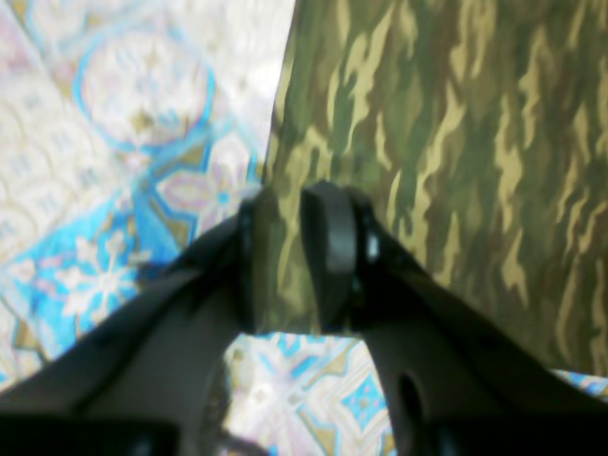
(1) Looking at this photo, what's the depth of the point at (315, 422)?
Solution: 23.2 cm, roughly.
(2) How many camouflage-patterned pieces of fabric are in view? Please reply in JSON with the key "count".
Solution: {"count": 1}
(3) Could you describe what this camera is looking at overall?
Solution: A piece of green and tan camouflage-patterned fabric lies on top of a patterned cloth in white, blue and pink. Dark, blurry gripper fingers reach in from the bottom of the view, over the lower part of the fabric.
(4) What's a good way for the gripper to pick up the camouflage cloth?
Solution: Pinch an edge and lift gently.
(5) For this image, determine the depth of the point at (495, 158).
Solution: I'd say 27.3 cm.
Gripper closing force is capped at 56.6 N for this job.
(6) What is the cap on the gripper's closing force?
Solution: 56.6 N
